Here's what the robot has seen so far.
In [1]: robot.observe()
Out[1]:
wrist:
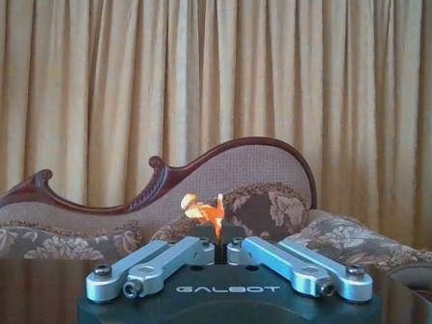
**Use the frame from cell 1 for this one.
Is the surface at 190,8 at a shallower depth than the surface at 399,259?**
no

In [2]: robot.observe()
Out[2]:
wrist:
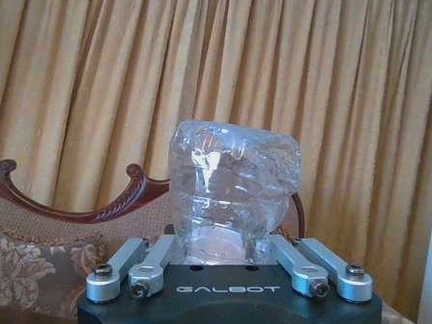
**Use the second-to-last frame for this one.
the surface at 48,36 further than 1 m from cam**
yes

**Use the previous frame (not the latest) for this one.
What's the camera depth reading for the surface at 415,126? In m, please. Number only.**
2.5

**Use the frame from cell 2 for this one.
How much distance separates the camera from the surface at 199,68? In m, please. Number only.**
2.3

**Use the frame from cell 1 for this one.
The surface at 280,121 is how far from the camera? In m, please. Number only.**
2.5

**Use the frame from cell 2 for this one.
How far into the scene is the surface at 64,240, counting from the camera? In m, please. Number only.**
1.5

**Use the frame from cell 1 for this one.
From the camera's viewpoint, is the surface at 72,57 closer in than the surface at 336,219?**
no

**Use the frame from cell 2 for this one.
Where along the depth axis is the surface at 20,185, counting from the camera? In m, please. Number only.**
2.1

